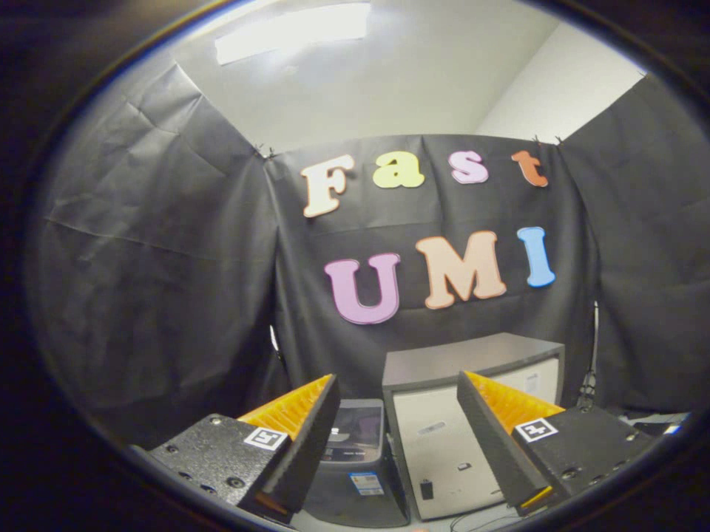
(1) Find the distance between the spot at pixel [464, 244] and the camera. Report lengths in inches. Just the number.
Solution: 29.6
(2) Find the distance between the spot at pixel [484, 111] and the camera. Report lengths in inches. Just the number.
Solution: 64.8
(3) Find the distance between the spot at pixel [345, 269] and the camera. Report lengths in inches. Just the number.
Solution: 31.1
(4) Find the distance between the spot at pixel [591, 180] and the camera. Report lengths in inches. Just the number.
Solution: 27.1
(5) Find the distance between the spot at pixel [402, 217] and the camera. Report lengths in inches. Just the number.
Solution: 31.8
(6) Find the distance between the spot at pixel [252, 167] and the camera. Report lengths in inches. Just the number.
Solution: 37.6
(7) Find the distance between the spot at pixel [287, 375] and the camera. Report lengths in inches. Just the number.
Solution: 29.6
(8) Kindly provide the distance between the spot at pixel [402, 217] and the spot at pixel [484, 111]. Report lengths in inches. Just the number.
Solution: 80.8
